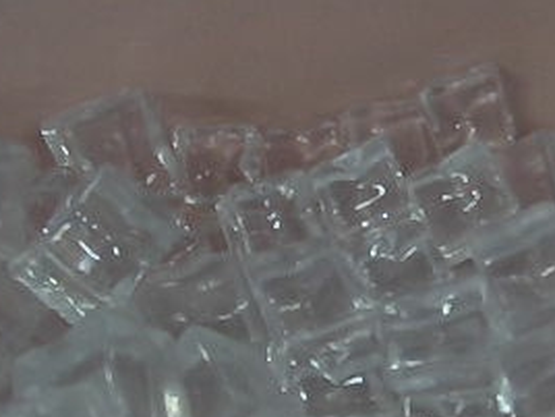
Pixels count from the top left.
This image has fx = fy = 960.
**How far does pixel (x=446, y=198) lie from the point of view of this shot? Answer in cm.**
20cm

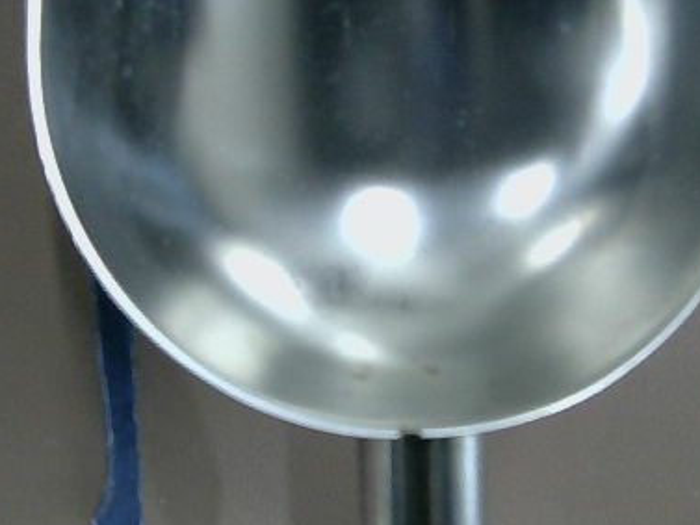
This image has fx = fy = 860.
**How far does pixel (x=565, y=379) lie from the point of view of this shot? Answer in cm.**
13cm

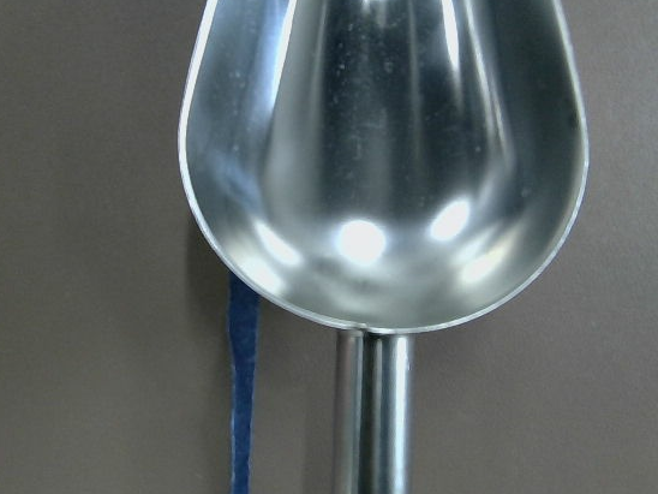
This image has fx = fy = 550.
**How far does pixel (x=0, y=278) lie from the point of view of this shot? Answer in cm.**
17cm

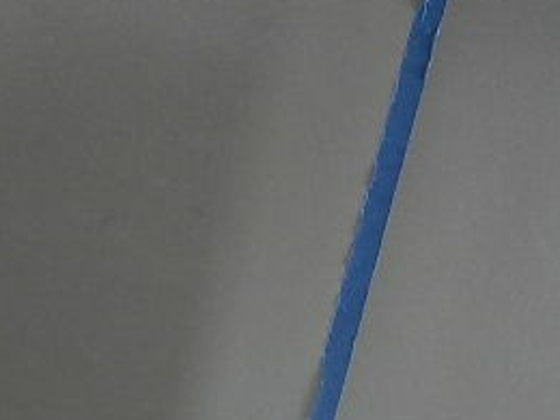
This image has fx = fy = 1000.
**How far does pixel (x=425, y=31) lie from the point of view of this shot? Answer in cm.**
36cm

